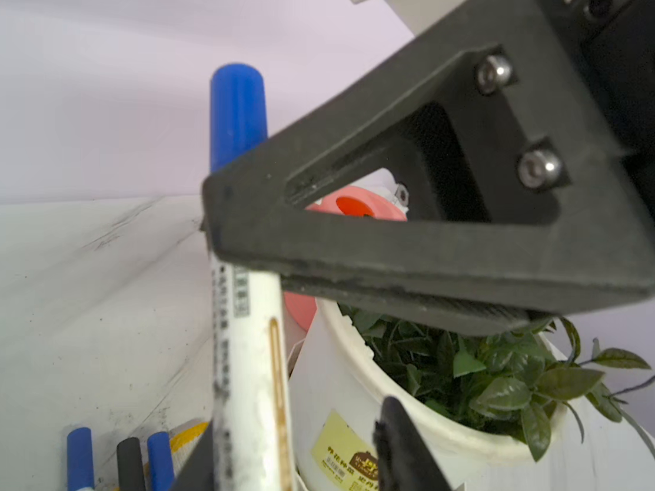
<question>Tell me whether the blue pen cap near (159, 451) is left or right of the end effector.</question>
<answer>Left.</answer>
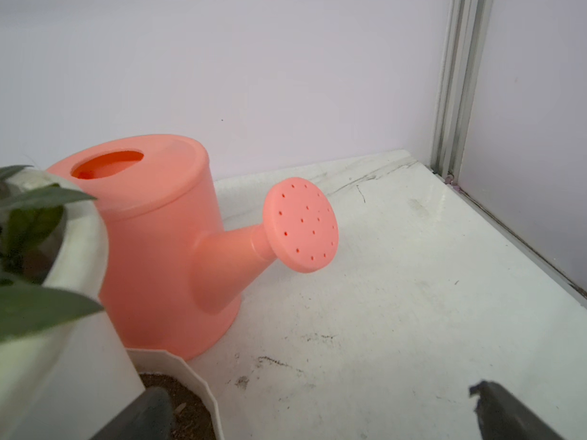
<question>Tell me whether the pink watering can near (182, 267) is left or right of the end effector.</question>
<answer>Left.</answer>
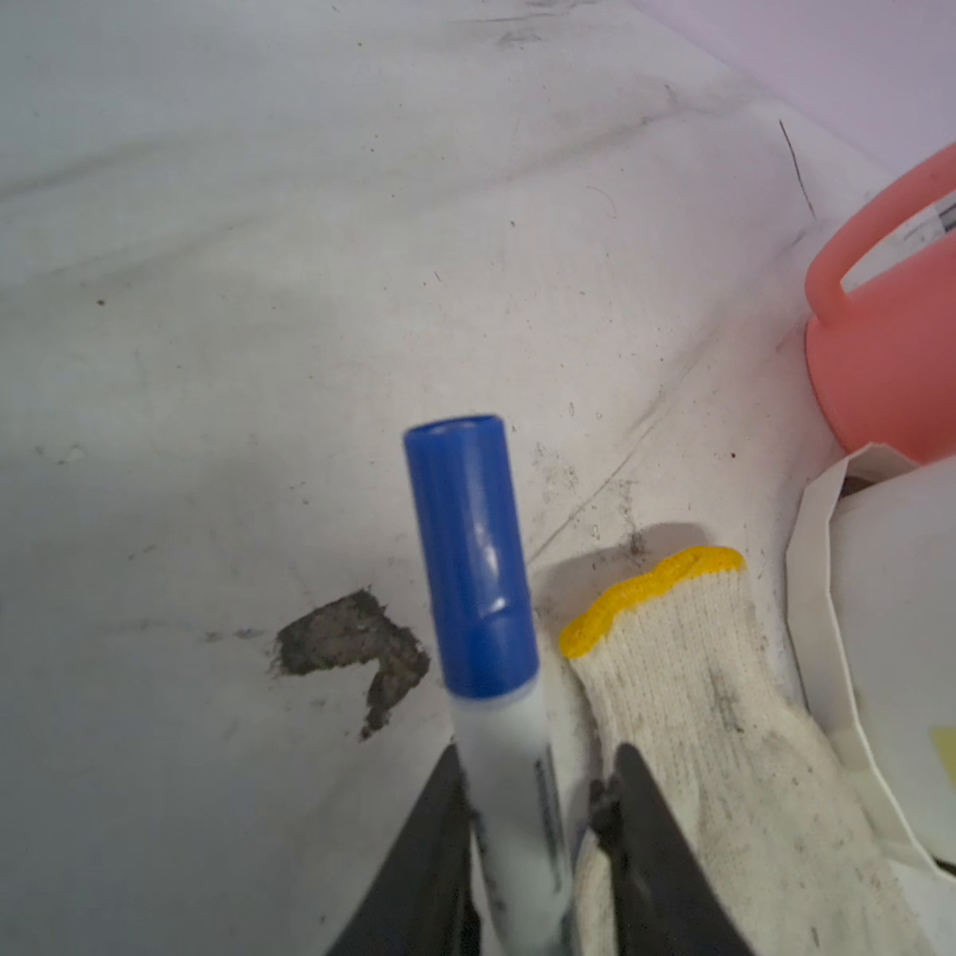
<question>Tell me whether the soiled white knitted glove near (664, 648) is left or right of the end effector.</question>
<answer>Right.</answer>
